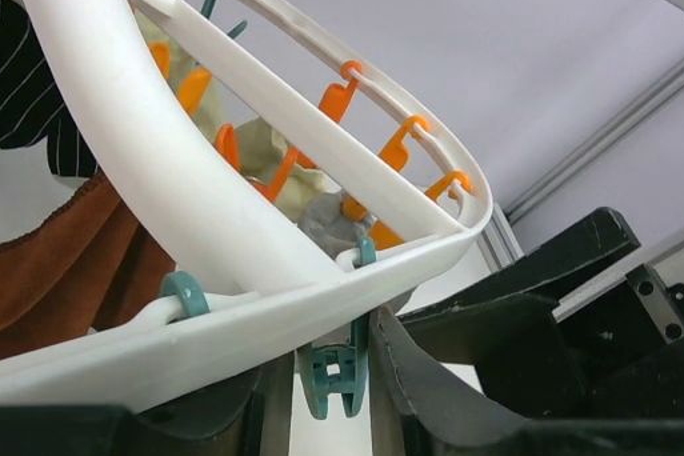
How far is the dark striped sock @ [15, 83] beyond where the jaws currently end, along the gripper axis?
15.1 centimetres

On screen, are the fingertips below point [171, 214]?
yes

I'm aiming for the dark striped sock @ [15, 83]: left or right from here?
left

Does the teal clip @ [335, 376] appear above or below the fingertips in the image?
below

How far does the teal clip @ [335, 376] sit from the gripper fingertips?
1.7 centimetres

